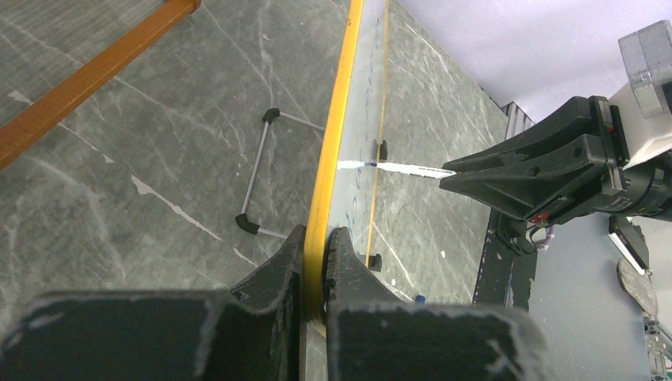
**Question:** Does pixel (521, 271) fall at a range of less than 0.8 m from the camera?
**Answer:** yes

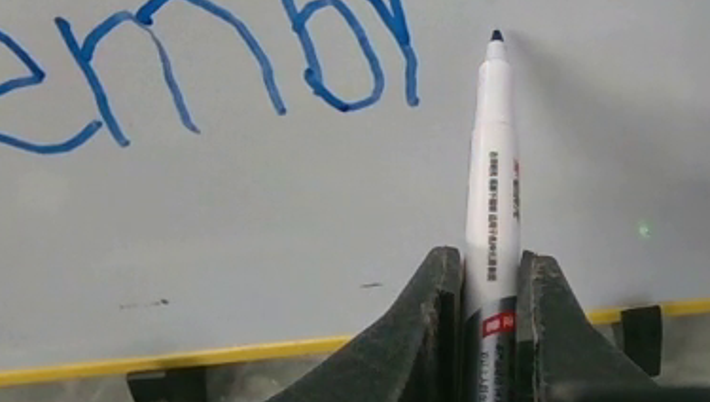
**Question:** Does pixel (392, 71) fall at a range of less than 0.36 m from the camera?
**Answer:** yes

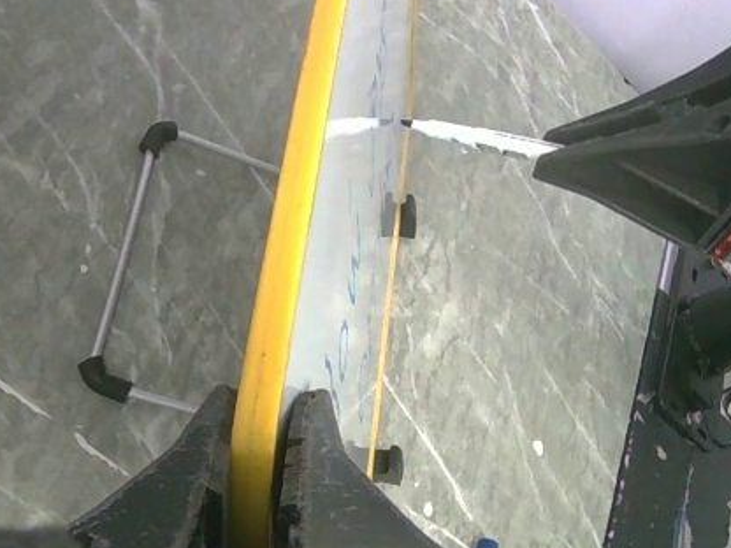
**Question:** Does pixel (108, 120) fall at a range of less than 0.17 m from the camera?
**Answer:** no

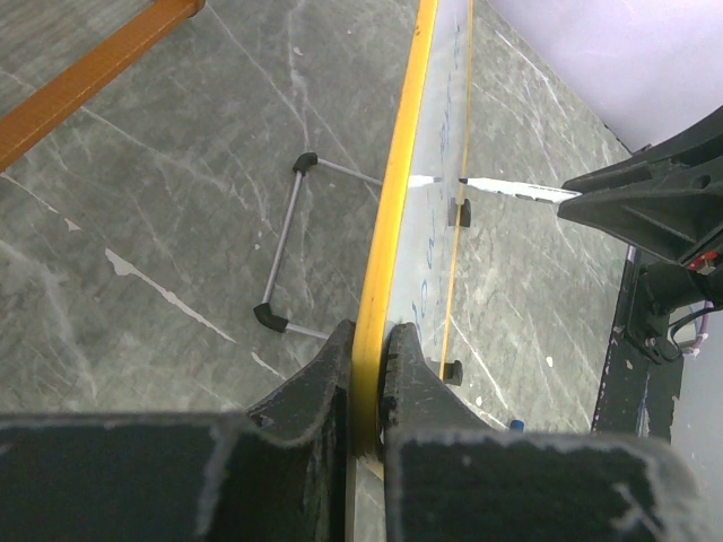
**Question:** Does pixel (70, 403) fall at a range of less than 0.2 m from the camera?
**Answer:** no

